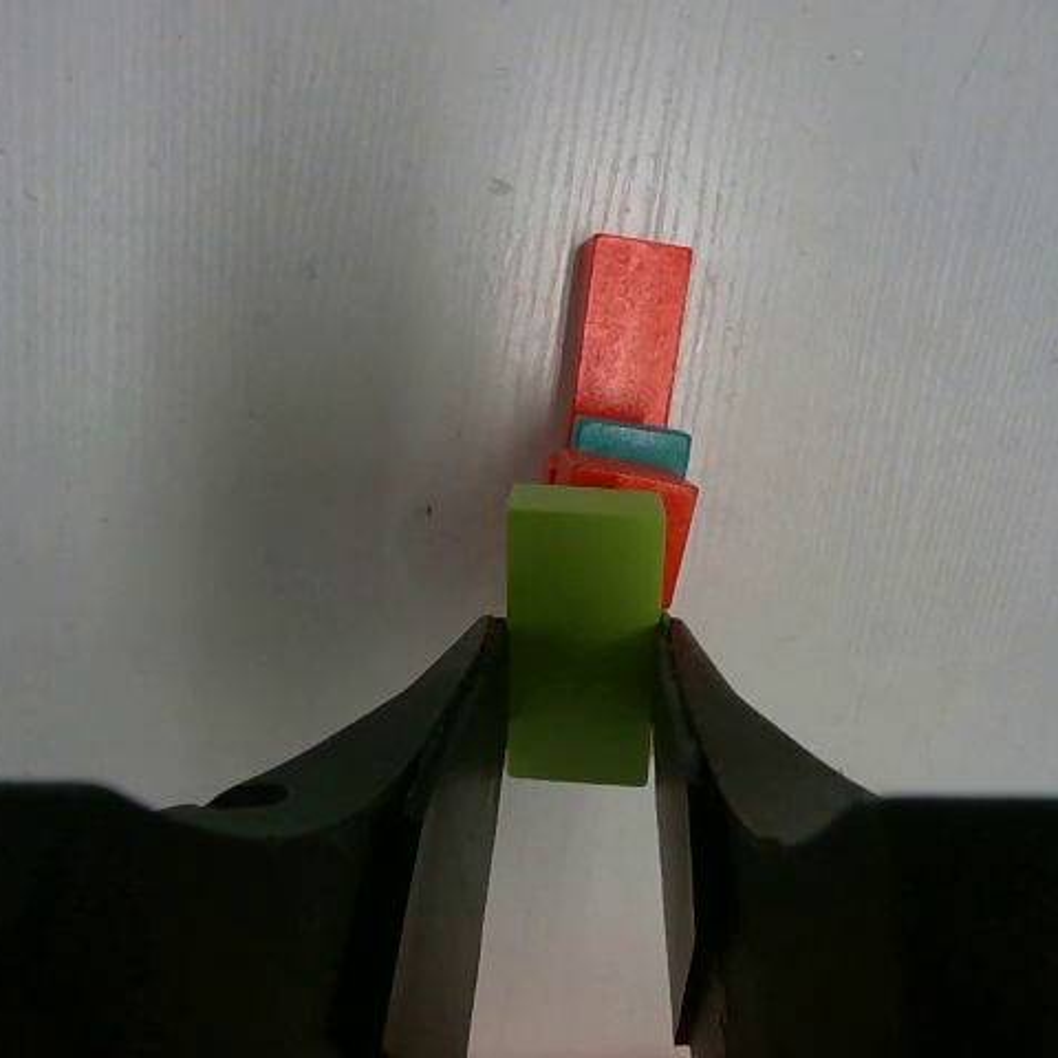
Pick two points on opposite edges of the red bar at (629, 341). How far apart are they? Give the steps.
Physical span ≈ 2.5 cm
Endpoints: (578, 334), (677, 348)
Span in the image = √((677 - 578)² + (348 - 334)²) = 100 px
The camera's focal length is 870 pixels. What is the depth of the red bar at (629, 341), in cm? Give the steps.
Depth = focal length · physical span / span in the image = 870 · 2.5 / 100 = 21.8 cm
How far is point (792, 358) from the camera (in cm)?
24.9
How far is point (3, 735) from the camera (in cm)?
24.1
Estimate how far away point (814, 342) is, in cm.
24.9
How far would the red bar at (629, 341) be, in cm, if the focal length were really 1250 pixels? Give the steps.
Depth = focal length · physical span / span in the image = 1250 · 2.5 / 100 = 31.2 cm
